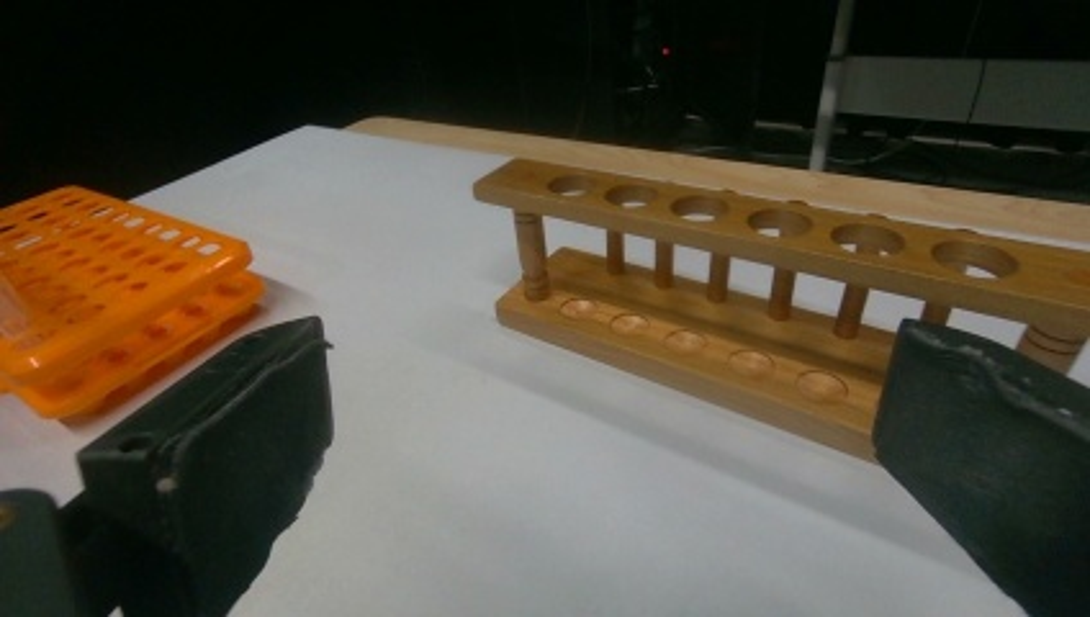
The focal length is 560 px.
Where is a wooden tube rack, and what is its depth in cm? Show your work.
Position in the image: (777, 361)
Edges: (755, 414), (791, 201)
Span in pixels = sqrt((791 - 755)^2 + (414 - 201)^2) = 216 px
Physical span ≈ 8.9 cm
Depth = focal length * physical span / span in pixels = 560 * 8.9 / 216 = 23.1 cm
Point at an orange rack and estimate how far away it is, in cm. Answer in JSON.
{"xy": [129, 286], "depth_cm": 29.9}
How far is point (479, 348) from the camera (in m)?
0.300
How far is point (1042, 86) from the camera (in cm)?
127.5
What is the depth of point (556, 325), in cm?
28.7
